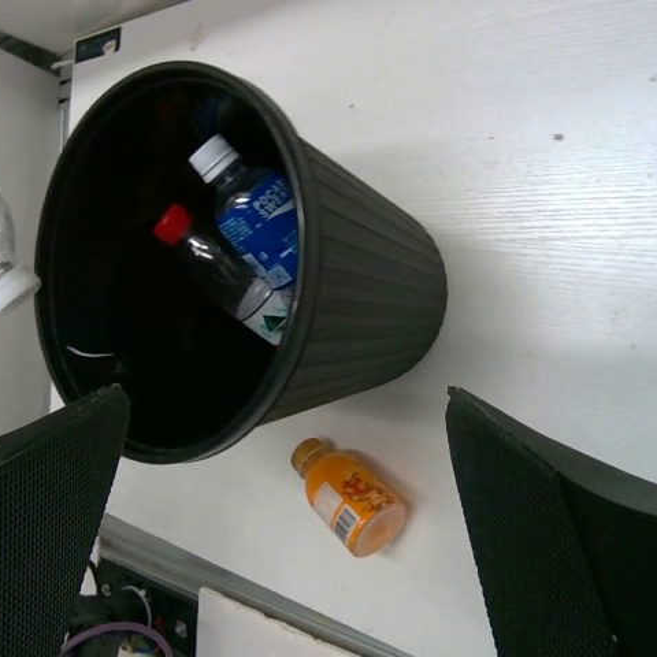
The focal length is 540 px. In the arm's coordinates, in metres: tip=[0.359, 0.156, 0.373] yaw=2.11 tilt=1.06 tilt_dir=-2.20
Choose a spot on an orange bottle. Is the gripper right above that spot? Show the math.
Orange bottle: pixel (357, 507)
Spot straight below the gripper: (545, 374)
Offset right in the picture ~ -0.141 m
Offset up in the picture ~ -0.117 m
Picture right, in the arm's axes = (cos(yaw), sin(yaw)) = (cos(2.11), sin(2.11)) = (-0.513, 0.858)
Picture up, in the arm's axes = (-sin(yaw), cos(yaw)) = (-0.858, -0.513)
Move = offset right * picture right + offset up * picture up = -0.141 * (-0.513, 0.858) + (-0.117) * (-0.858, -0.513) = (0.173, -0.061) m
Goal = tip + move = (0.359, 0.156) + (0.173, -0.061) = (0.532, 0.095) m
Distance to move = sqrt(0.173**2 + (-0.061)**2) = 0.183 m
Lined up (within 0.02 m)? 0.183 >= 0.02, so no
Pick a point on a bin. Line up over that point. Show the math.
Bin: pixel (123, 318)
Spot straight below the gripper: (545, 374)
Offset right in the picture ~ -0.276 m
Offset up in the picture ~ 0.043 m
Picture right, in the arm's axes = (cos(yaw), sin(yaw)) = (cos(2.11), sin(2.11)) = (-0.513, 0.858)
Picture up, in the arm's axes = (-sin(yaw), cos(yaw)) = (-0.858, -0.513)
Move = offset right * picture right + offset up * picture up = -0.276 * (-0.513, 0.858) + 0.043 * (-0.858, -0.513) = (0.105, -0.259) m
Goal = tip + move = (0.359, 0.156) + (0.105, -0.259) = (0.464, -0.103) m
Distance to move = sqrt(0.105**2 + (-0.259)**2) = 0.279 m
Lined up to begin with (within 0.02 m)? 0.279 >= 0.02, so no
